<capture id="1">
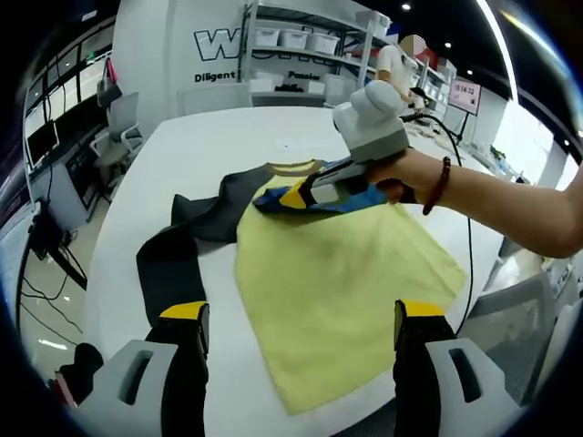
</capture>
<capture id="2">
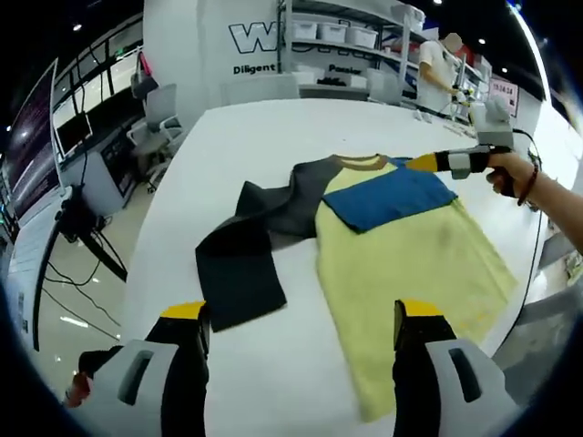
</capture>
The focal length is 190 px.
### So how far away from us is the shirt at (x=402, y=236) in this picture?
256 millimetres

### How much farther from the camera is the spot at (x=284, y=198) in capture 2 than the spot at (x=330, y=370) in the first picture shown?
97 millimetres

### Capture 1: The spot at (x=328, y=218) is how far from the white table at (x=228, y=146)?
375 millimetres

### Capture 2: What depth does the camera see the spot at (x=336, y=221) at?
273 millimetres

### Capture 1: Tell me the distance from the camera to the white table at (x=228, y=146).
509 millimetres

